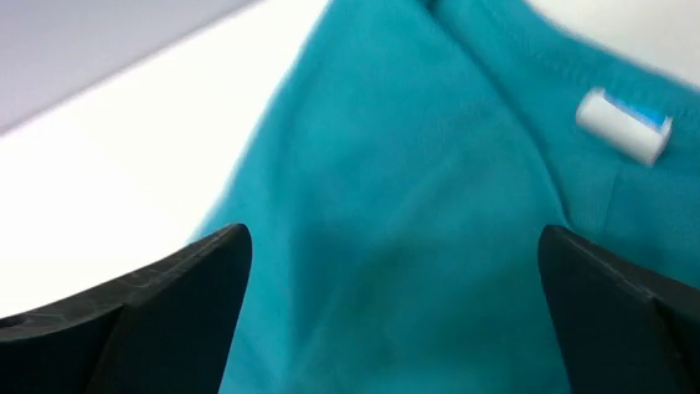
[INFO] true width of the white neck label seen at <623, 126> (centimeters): 1.3
